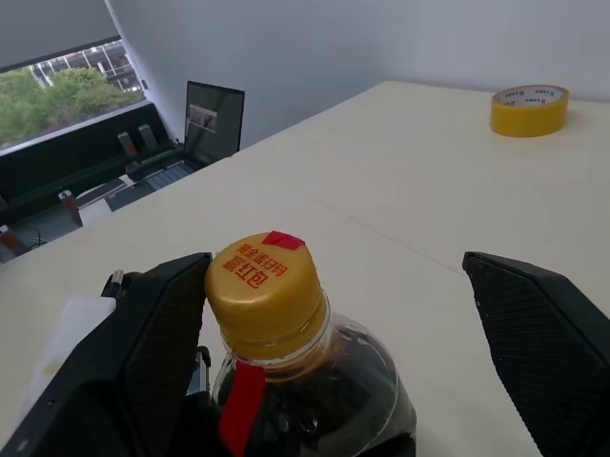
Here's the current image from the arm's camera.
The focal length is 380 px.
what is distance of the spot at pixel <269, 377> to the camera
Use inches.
Roughly 3.8 in.
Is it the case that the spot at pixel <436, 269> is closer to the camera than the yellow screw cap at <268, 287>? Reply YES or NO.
NO
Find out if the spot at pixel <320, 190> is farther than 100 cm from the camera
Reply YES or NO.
NO
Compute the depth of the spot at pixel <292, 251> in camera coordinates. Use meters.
Estimated at 0.091 m.
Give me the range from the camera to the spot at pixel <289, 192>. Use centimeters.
49.3 cm from the camera.
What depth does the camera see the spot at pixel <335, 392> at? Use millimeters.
Looks like 103 mm.
